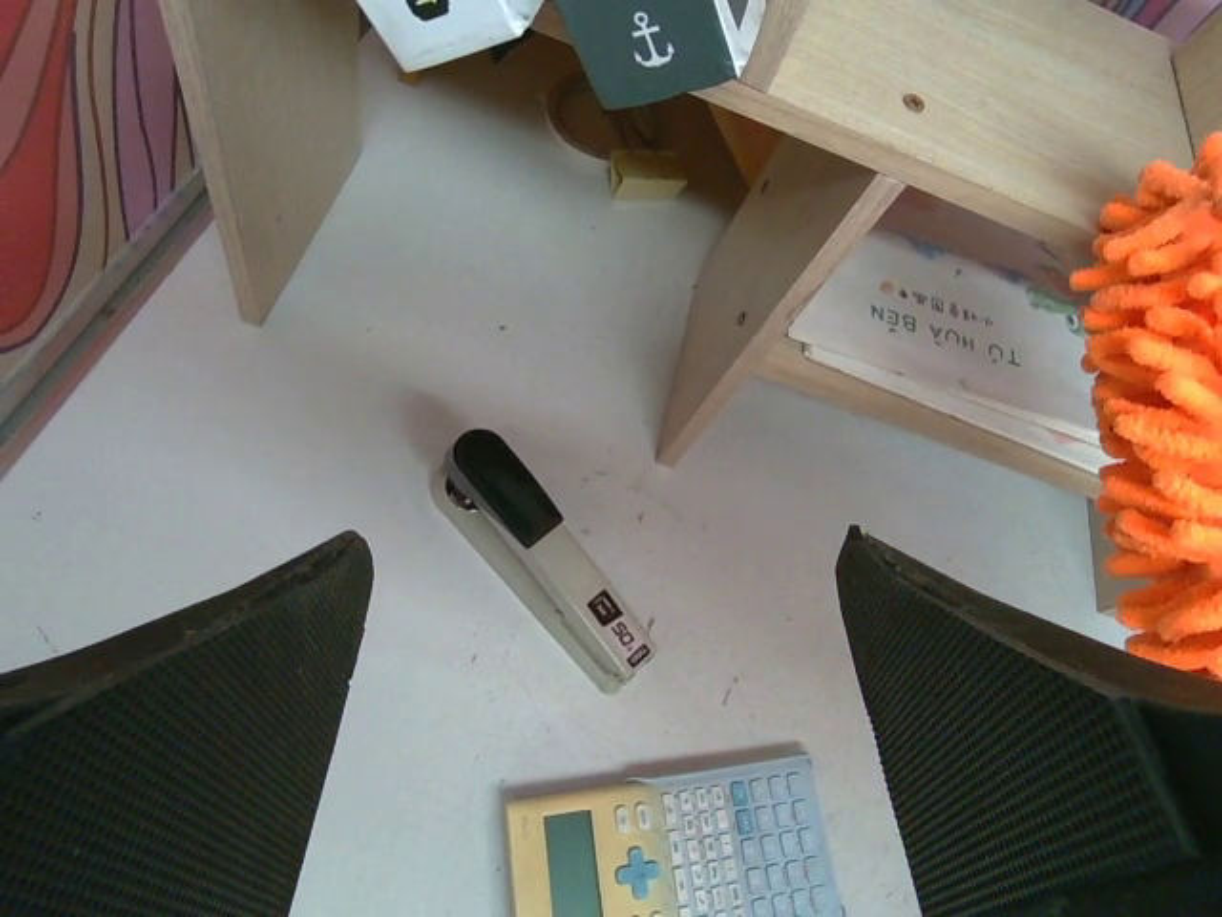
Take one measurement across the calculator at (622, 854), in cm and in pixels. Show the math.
Physical size ≈ 15.7 cm
Opposite edges: (512, 866), (824, 835)
Size in pixels = √((824 − 512)² + (866 − 835)²) = 314 px
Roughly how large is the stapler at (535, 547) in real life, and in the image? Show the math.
Physical size ≈ 14.1 cm
Opposite edges: (449, 449), (639, 666)
Size in pixels = √((639 − 449)² + (666 − 449)²) = 288 px
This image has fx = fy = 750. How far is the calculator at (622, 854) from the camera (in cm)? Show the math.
Distance = focal length × physical size / size in pixels = 750 × 15.7 / 314 = 37.5 cm
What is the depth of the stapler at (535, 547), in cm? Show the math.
Distance = focal length × physical size / size in pixels = 750 × 14.1 / 288 = 36.7 cm
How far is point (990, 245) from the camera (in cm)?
41.3
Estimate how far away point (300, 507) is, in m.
0.39
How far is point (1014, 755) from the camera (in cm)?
8.4
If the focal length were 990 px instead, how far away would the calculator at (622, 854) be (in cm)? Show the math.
Distance = focal length × physical size / size in pixels = 990 × 15.7 / 314 = 49.5 cm
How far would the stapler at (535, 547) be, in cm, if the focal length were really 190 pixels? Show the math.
Distance = focal length × physical size / size in pixels = 190 × 14.1 / 288 = 9.3 cm
